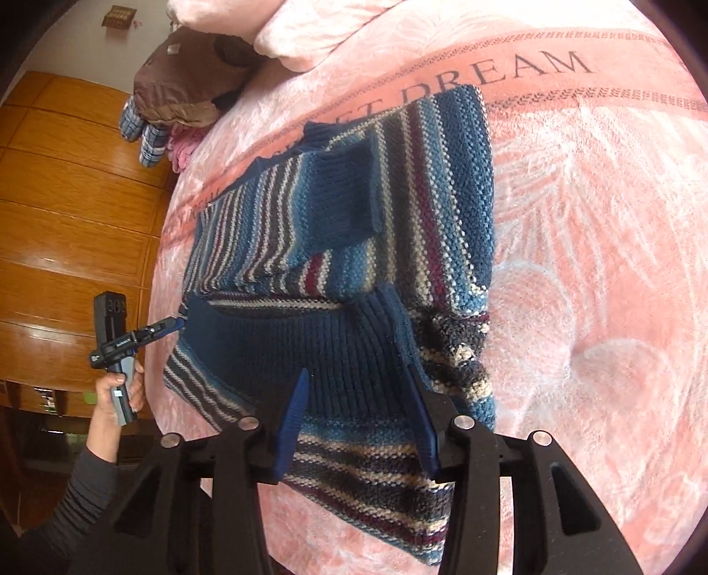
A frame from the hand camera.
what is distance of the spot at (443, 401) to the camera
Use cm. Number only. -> 9.4
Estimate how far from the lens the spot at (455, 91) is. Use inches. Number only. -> 5.8
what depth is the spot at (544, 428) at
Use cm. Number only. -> 11.5
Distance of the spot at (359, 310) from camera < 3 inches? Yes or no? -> No.
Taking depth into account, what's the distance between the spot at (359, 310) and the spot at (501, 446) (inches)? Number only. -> 5.2
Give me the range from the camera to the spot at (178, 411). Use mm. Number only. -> 450
